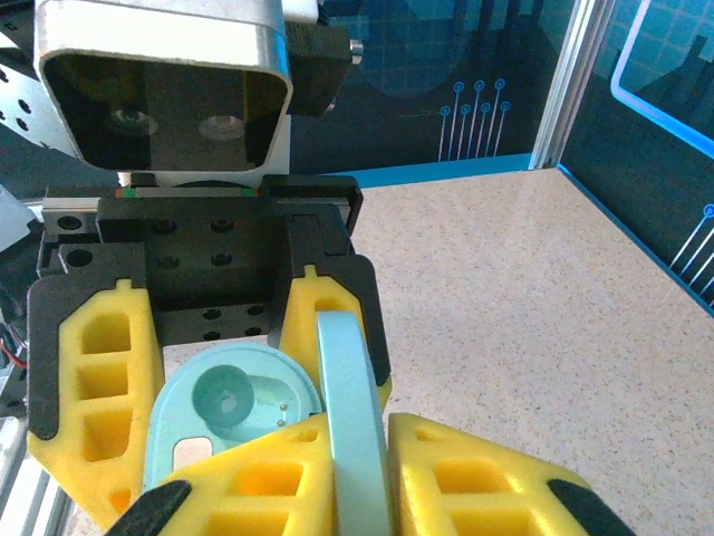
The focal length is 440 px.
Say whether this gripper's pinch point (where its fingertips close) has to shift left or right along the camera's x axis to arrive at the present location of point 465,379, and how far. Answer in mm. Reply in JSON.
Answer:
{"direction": "right", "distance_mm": 112}

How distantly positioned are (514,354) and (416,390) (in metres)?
0.123

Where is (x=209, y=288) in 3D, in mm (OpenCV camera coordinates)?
(-50, 5, 146)

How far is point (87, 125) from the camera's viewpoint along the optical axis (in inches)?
3.32

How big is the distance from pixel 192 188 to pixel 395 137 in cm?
68.2

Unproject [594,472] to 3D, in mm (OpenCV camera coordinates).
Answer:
(213, 181, 390)

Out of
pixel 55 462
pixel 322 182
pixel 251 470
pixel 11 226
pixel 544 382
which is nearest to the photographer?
pixel 251 470

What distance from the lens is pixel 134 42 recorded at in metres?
0.069

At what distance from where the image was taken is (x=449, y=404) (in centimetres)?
44.1

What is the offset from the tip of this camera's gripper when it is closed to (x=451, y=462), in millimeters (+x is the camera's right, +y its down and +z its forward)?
(13, -4, -23)

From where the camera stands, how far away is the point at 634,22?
623 mm

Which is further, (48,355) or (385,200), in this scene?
(385,200)

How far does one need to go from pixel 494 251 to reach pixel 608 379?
224mm

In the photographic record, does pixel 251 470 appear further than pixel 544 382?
No

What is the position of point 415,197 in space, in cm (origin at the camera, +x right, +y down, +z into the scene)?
(9.3, -12.4, 71.8)

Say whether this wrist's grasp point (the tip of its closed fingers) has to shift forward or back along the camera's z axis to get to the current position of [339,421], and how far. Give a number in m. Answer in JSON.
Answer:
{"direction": "back", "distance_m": 0.020}

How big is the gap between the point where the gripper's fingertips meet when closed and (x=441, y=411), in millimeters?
367

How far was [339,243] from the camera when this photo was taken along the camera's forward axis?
135 millimetres

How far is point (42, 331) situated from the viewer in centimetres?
10.1

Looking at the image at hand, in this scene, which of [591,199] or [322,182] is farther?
[591,199]

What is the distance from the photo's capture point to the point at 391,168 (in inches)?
31.67

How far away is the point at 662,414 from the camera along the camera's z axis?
43.2 cm

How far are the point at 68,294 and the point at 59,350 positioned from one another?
0.045 ft

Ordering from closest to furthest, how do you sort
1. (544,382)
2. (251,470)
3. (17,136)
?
(251,470) < (544,382) < (17,136)

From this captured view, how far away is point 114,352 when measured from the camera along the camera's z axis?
4.09 inches

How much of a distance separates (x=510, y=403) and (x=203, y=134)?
428mm

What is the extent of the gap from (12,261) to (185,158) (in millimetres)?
403
